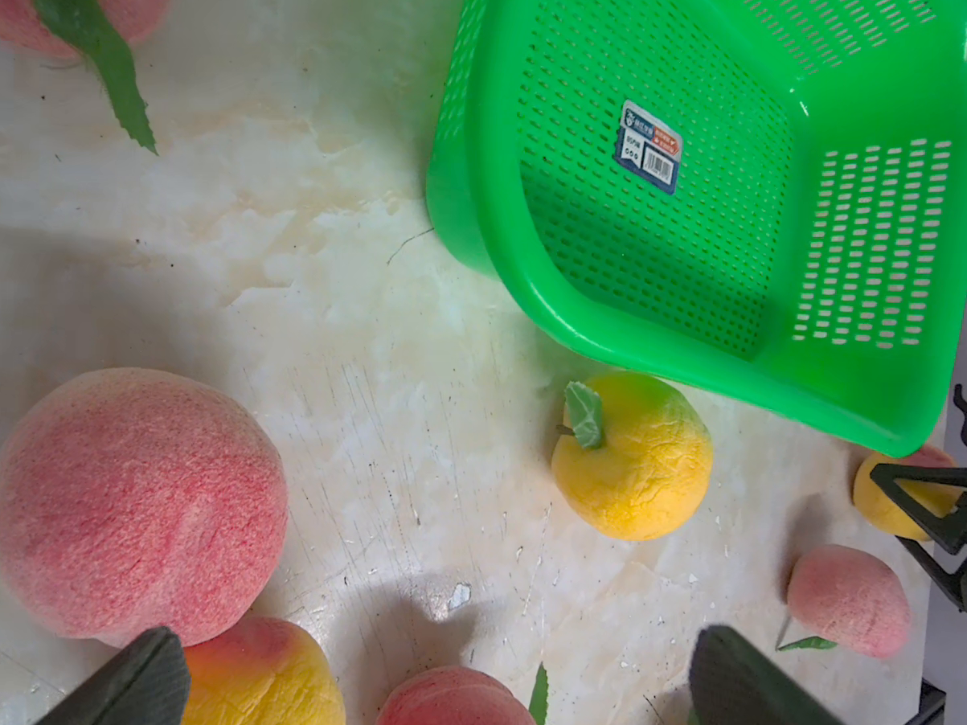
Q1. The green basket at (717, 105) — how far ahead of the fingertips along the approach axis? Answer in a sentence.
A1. The axial distance from the jaws to the green basket is 12 inches.

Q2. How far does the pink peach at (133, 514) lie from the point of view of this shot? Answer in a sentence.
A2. By my estimate, the pink peach at (133, 514) is 5 inches from the camera.

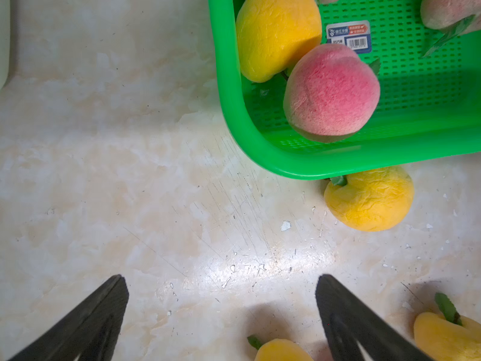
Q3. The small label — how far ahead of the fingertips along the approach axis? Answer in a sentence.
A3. The axial distance from the jaws to the small label is 8 inches.

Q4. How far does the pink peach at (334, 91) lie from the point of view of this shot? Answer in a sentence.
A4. By my estimate, the pink peach at (334, 91) is 6 inches from the camera.

